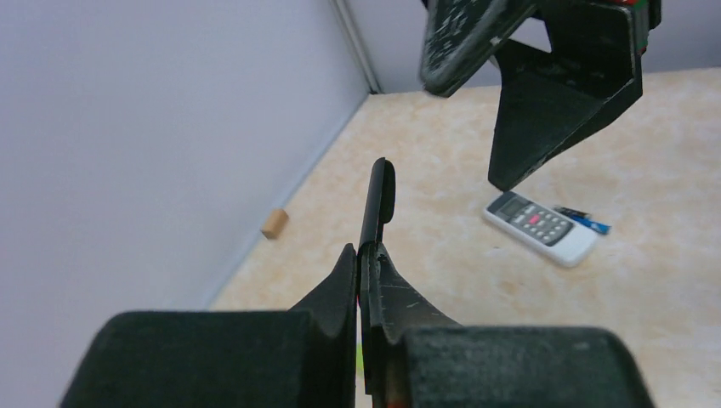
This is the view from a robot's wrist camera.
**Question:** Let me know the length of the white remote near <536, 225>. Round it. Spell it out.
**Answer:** Thirteen centimetres

